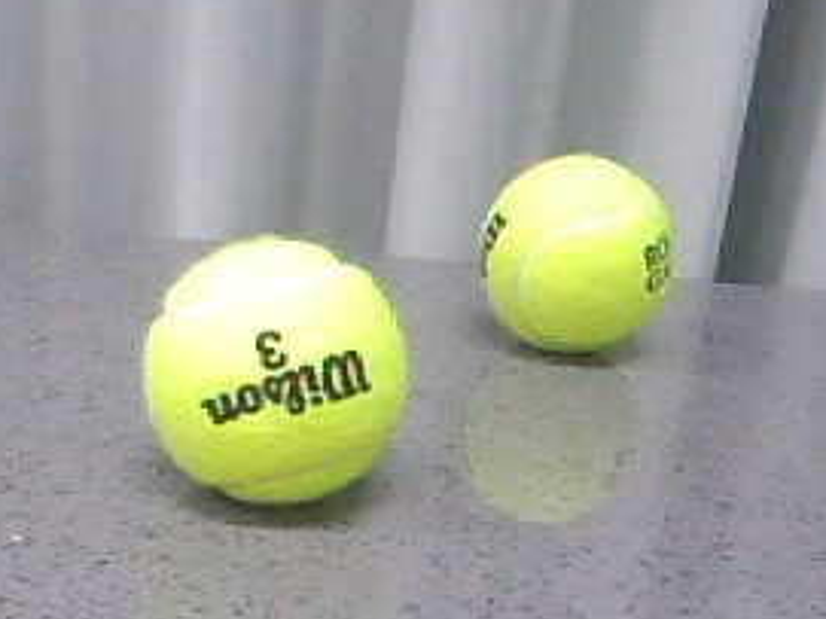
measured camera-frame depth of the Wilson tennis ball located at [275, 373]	35 cm
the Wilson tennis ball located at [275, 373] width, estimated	6 cm
